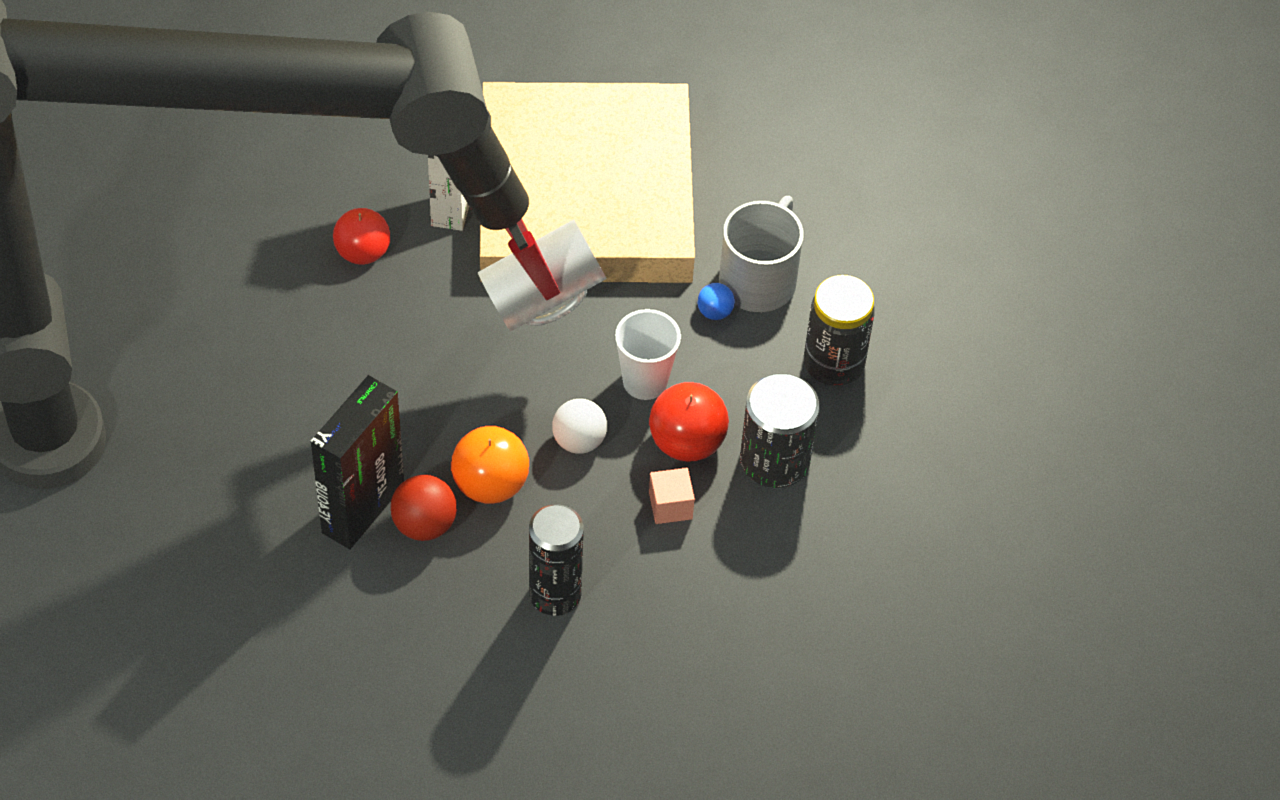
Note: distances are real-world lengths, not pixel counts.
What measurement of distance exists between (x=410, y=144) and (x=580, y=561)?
17.60 inches

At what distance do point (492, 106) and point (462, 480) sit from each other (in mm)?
500

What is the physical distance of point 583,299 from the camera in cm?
279.4

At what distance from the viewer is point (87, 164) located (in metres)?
2.999

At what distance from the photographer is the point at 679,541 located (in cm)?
274.7

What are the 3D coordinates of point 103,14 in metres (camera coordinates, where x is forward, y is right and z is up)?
(3.126, -0.625, 0.449)

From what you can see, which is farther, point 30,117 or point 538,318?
point 30,117

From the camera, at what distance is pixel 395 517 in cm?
270.3

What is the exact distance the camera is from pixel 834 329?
109.47 inches

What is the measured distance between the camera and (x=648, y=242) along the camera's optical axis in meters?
2.906

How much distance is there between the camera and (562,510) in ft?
8.547

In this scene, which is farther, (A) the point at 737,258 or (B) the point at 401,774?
(A) the point at 737,258

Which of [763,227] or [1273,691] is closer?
[1273,691]

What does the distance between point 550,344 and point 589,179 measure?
0.201m

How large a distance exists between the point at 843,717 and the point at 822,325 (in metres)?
0.416

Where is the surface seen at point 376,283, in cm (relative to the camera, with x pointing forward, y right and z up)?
(291.9, -28.7, 12.7)

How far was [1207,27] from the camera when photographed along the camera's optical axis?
317.4 cm
